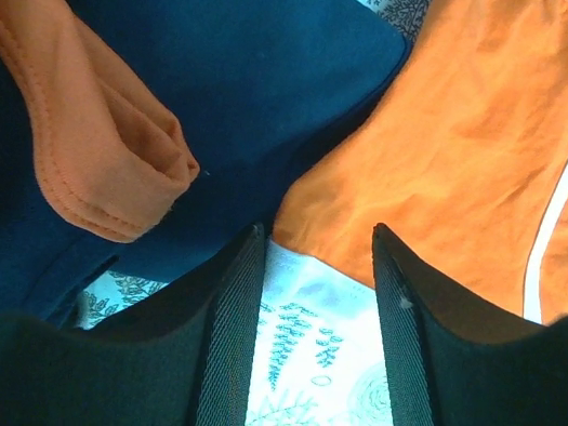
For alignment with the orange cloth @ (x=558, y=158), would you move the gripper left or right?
Right
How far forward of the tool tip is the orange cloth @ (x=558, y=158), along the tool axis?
48 millimeters
